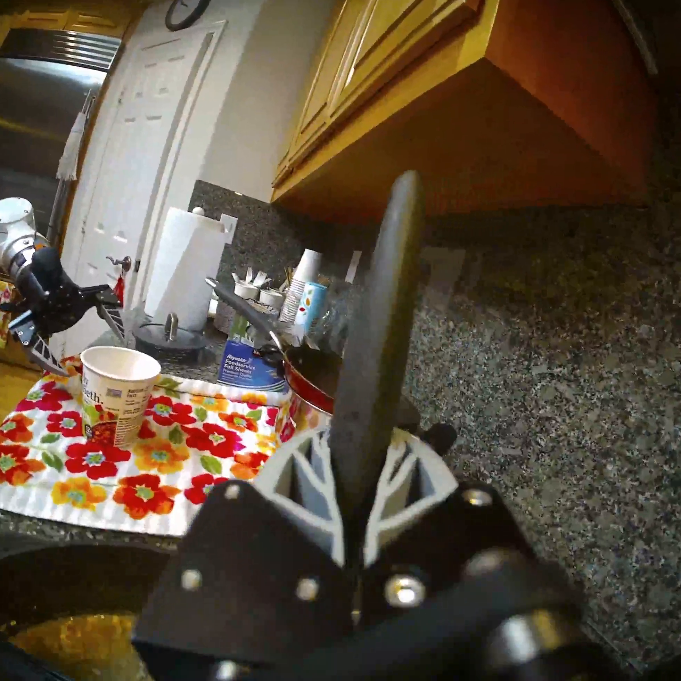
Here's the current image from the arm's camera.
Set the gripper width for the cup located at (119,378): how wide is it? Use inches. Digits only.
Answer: 2.8
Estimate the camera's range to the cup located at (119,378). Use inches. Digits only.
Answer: 12.9
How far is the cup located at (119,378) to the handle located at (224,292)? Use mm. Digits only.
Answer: 231
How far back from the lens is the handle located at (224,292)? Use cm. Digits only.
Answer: 52.5
